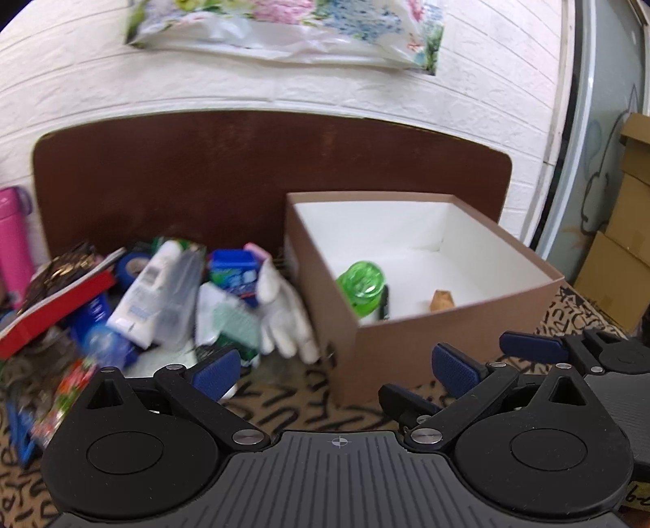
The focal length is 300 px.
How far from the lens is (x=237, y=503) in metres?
0.040

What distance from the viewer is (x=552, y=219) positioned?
2.432ft

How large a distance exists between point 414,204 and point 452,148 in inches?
4.96

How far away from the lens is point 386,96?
422 millimetres

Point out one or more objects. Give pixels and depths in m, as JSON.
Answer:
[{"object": "black pen", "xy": [384, 303], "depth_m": 0.405}, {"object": "desk", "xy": [293, 398], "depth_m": 0.282}, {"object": "white tube", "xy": [150, 284], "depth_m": 0.270}, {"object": "small tan box", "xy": [443, 299], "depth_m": 0.396}]

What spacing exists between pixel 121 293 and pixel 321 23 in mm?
413

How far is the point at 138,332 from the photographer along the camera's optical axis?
23.4 cm

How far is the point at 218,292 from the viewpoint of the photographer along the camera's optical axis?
29.0 cm

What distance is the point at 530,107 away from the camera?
531 mm

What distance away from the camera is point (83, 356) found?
0.604 ft

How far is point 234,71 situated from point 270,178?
0.165 m

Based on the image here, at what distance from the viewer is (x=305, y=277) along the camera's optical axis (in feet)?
1.125

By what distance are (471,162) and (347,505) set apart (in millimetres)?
578

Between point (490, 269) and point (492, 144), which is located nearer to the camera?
point (490, 269)

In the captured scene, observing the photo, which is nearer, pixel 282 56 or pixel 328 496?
pixel 328 496

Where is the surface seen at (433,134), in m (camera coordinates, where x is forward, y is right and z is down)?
(0.447, 0.161, -0.235)

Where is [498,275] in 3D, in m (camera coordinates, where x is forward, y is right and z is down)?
(0.432, 0.255, 0.000)

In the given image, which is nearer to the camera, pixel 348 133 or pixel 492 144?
pixel 348 133
